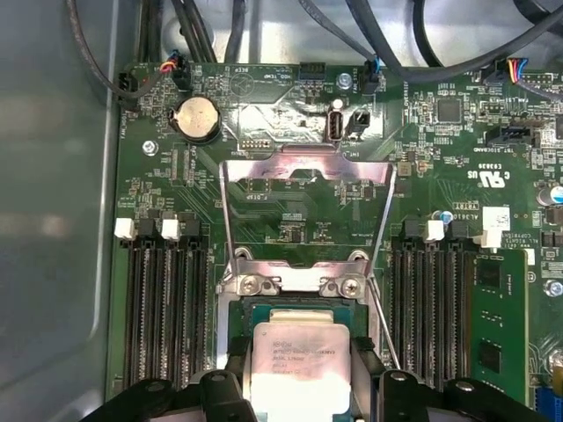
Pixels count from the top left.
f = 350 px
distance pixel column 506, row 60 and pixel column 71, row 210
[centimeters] Approximately 19.8 cm.
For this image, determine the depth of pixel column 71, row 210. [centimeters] Approximately 13.9 cm.
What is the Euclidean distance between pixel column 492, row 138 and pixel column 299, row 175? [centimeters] Approximately 9.4 cm.
